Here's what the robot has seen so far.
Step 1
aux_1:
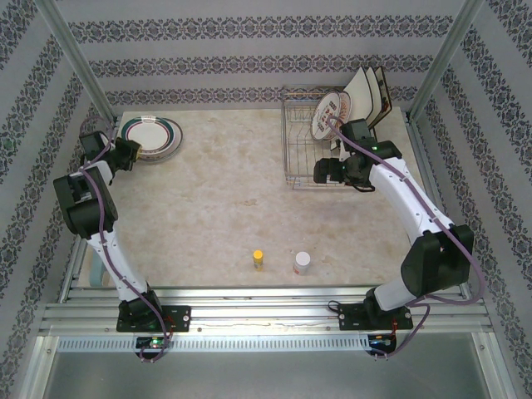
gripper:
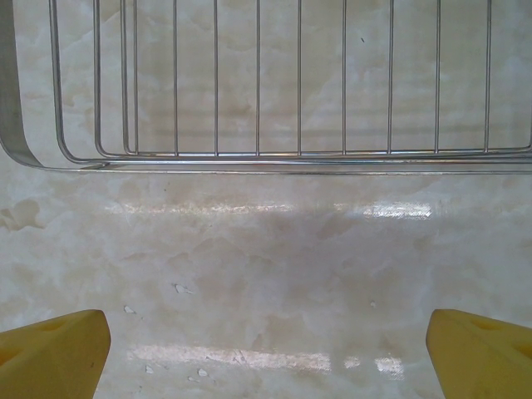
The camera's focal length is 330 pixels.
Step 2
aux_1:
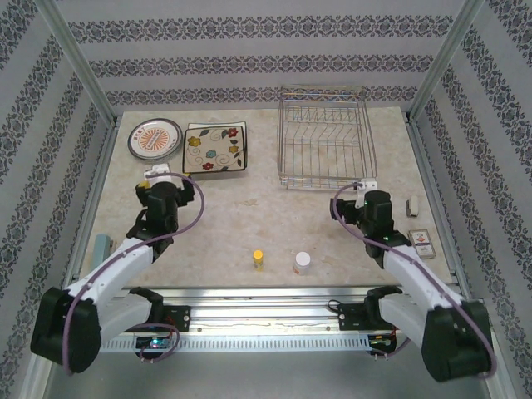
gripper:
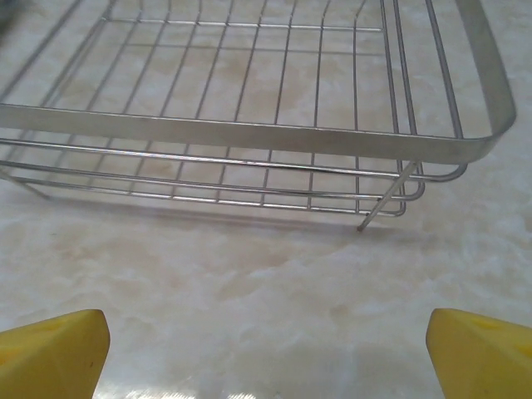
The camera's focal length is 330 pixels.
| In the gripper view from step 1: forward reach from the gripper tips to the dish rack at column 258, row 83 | 199 millimetres. |
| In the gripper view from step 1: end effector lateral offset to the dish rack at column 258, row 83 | 6 millimetres to the left. |
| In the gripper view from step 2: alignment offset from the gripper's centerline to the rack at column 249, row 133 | 7 millimetres to the left; 39 millimetres up. |
